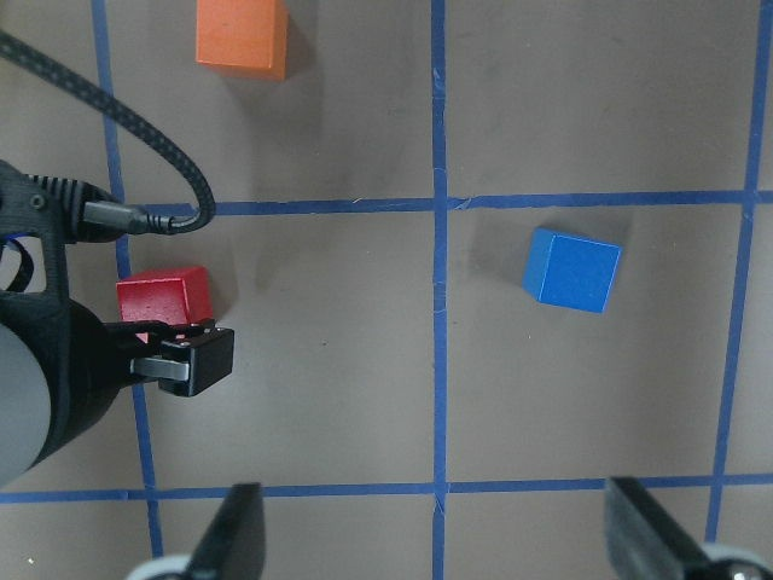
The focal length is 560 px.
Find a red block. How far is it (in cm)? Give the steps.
Pixel: (173, 296)
Edges: (118, 301), (209, 293)
Size in the image = √((209 − 118)² + (301 − 293)²) = 91 px
Real size ≈ 6.5 cm
Depth = focal length × real size ÷ size in the image = 560 × 6.5 ÷ 91 = 40.0 cm
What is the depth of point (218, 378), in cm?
32.3
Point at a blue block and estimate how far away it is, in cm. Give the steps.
Pixel: (570, 268)
Edges: (528, 262), (613, 281)
Size in the image = √((613 − 528)² + (281 − 262)²) = 87 px
Real size ≈ 6.3 cm
Depth = focal length × real size ÷ size in the image = 560 × 6.3 ÷ 87 = 40.6 cm
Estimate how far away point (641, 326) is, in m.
0.45
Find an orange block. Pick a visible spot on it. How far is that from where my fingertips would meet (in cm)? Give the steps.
Where the fingertips would meet: pixel (431, 496), depth ≈ 16.0 cm
Orange block: pixel (239, 33), depth ≈ 35.7 cm
Ahead = object depth − fingertip depth = 35.7 − 16.0 = 19.7 cm
Right of the fingertips ≈ -10.9 cm
Down from the fingertips ≈ -22.2 cm
Straight-line distance = √(ahead² + right² + down²) = √(19.7² + (-10.9)² + (-22.2)²) = 31.6 cm
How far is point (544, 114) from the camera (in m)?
0.42
